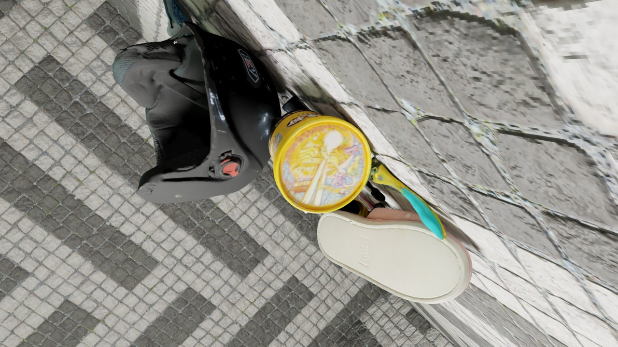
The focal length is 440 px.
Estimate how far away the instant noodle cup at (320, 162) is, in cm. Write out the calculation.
Opposite edges: (313, 111), (313, 213)
Real size ≈ 13.1 cm
Size in pixels = 213 − 111 = 102 px
Distance from the camera = focal length × real size ÷ size in pixels = 440 × 13.1 ÷ 102 = 56.5 cm
